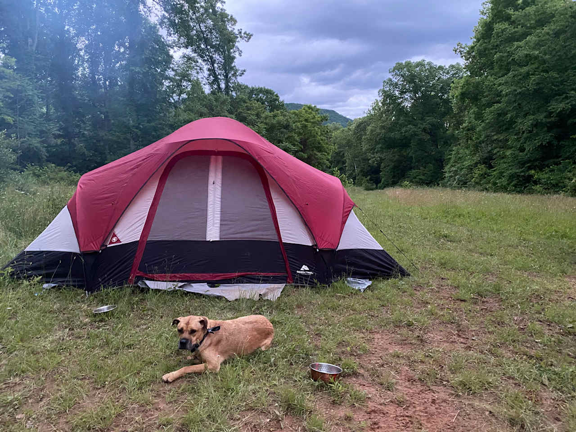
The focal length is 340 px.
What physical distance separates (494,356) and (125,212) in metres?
4.33

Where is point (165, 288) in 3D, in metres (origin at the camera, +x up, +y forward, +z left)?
(-0.90, 4.17, 1.52)

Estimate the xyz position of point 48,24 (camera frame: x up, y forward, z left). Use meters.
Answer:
(10.27, 18.02, 12.85)

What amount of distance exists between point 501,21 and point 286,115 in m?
16.2

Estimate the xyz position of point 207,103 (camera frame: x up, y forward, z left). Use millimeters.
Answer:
(7436, 22250, 5320)

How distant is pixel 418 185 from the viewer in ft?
98.4

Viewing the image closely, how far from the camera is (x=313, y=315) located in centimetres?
376

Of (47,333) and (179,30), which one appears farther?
(179,30)

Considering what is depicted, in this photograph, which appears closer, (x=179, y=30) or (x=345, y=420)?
(x=345, y=420)

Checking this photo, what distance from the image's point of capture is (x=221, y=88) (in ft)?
91.4

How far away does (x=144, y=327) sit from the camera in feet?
11.2

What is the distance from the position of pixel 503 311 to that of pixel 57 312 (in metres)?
5.01

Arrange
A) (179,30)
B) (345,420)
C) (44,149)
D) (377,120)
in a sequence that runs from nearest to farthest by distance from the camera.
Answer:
(345,420)
(44,149)
(179,30)
(377,120)

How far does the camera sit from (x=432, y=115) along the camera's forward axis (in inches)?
1252

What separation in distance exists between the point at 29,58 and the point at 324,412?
22.3m

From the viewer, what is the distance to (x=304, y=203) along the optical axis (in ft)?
14.8

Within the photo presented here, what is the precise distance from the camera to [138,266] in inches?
168

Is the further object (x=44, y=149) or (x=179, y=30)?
(x=179, y=30)

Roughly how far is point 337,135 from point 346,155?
5163 millimetres

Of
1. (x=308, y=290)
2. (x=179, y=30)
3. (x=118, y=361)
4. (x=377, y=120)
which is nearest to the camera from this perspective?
(x=118, y=361)

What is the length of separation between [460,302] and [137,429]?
3793 mm

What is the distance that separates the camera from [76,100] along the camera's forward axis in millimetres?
18906

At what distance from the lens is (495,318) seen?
373 centimetres
